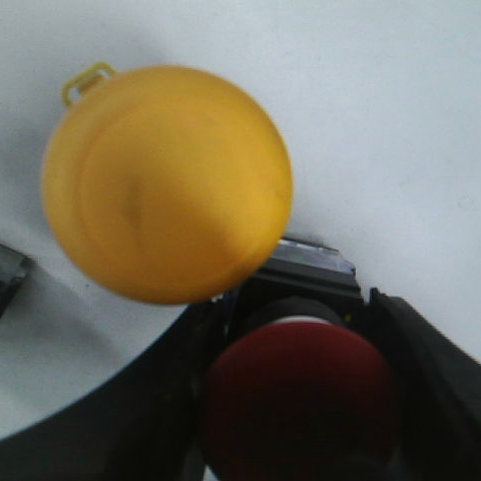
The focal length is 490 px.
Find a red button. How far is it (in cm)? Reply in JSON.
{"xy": [300, 401], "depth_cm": 8.9}
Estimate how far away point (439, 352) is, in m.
0.093
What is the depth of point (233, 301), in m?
0.127
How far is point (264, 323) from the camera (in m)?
0.104
